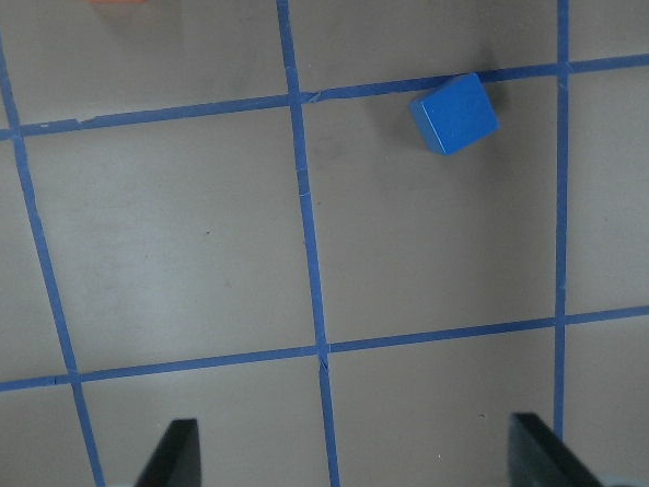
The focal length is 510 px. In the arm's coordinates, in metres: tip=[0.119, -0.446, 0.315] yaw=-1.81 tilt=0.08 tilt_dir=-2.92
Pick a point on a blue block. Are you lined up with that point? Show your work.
Blue block: at (455, 115)
Going straight down, the gripper lands at: (316, 247)
Offset right in the picture ≈ 0.111 m
Offset up in the picture ≈ 0.114 m
Picture right, in the arm's axes = (cos(yaw), sin(yaw)) = (cos(-1.81), sin(-1.81)) = (-0.237, -0.972)
Picture up, in the arm's axes = (-sin(yaw), cos(yaw)) = (0.972, -0.237)
Move = offset right · picture right + offset up · picture up = 0.111 · (-0.237, -0.972) + 0.114 · (0.972, -0.237) = (0.085, -0.135) m
Target = tip + move = (0.119, -0.446) + (0.085, -0.135) = (0.204, -0.581) m
Distance to move = √(0.085² + (-0.135)²) = 0.160 m
Lined up (within 0.02 m)? 0.160 ≥ 0.02, so no
